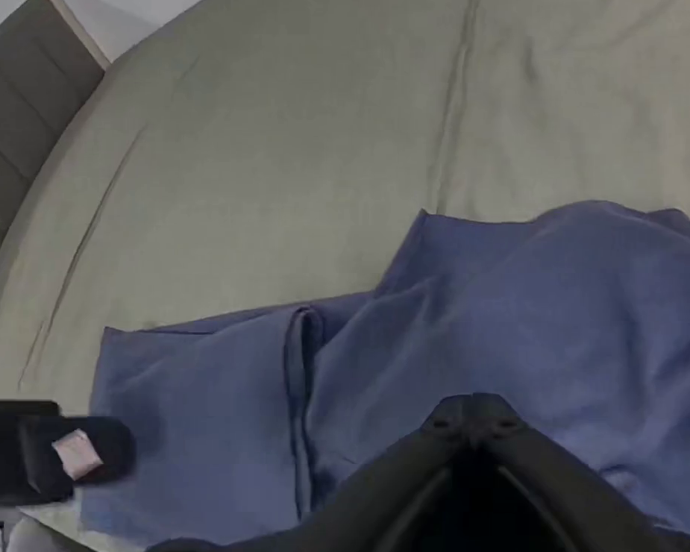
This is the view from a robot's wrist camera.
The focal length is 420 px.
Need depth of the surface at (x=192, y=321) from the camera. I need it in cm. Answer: Approx. 32 cm.
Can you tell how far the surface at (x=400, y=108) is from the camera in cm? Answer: Approx. 33 cm.
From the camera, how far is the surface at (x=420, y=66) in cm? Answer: Approx. 35 cm.
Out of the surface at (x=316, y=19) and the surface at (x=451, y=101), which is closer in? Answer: The surface at (x=451, y=101).
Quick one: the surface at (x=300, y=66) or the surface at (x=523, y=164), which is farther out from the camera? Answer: The surface at (x=300, y=66).
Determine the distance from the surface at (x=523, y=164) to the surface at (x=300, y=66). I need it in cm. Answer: Approx. 32 cm.
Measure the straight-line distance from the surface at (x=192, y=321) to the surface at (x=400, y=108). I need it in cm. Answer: Approx. 24 cm.
